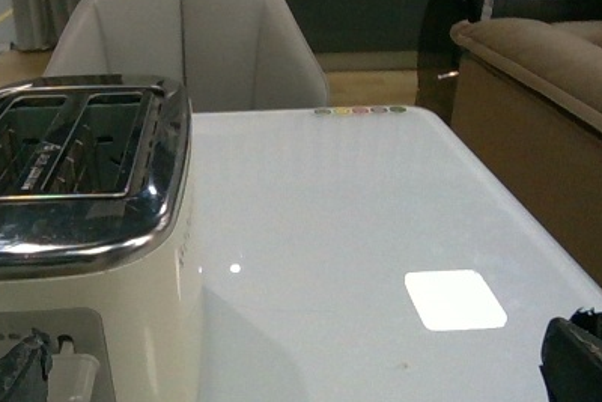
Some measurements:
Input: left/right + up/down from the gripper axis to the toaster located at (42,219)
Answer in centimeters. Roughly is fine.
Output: left: 9 centimeters / down: 7 centimeters
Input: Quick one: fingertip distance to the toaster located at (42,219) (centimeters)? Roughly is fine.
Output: roughly 20 centimeters
